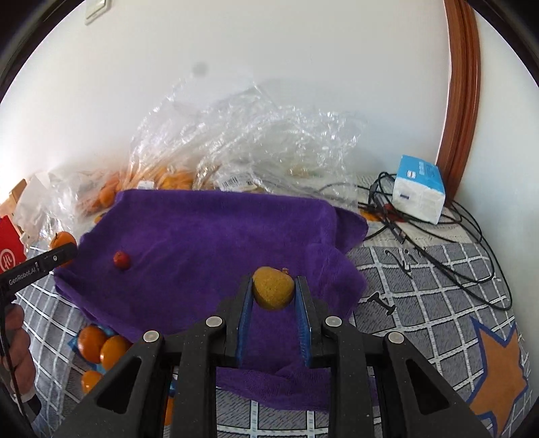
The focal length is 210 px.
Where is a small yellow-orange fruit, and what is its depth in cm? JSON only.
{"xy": [272, 288], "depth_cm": 11.1}
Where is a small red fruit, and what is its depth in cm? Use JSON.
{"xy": [121, 259], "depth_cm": 20.6}
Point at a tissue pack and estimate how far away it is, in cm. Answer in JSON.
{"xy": [419, 192], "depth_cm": 25.3}
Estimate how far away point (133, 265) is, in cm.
21.8
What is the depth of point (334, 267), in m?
0.169
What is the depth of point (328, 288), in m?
0.156
